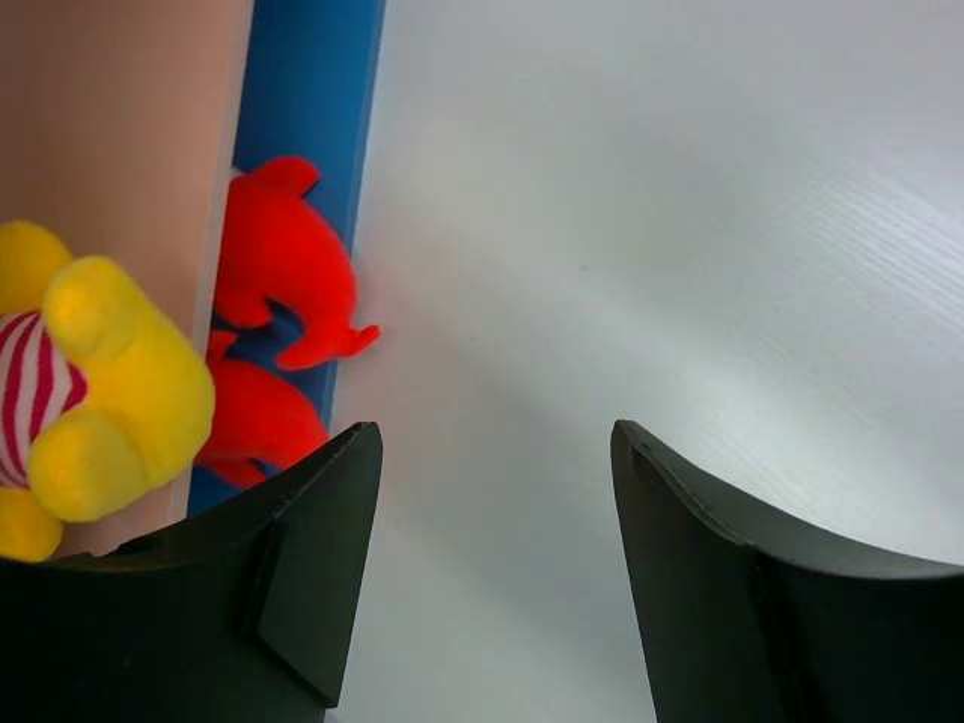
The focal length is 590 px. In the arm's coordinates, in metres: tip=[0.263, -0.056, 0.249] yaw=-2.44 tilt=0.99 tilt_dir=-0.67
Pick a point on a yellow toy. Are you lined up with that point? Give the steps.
Yellow toy: pixel (109, 390)
Where the gripper would land if lowered straight down: (605, 425)
Error right in the picture ≈ -0.167 m
Error up in the picture ≈ 0.016 m
Picture right, in the arm's axes = (cos(yaw), sin(yaw)) = (cos(-2.44), sin(-2.44)) = (-0.764, -0.645)
Picture up, in the arm's axes = (-sin(yaw), cos(yaw)) = (0.645, -0.764)
Move = error right × picture right + error up × picture up = -0.167 × (-0.764, -0.645) + 0.016 × (0.645, -0.764) = (0.138, 0.095) m
New position = tip + move = (0.263, -0.056) + (0.138, 0.095) = (0.401, 0.039) m
Length of the move = √(0.138² + 0.095²) = 0.168 m
Lined up (within 0.02 m)? 0.168 ≥ 0.02, so no
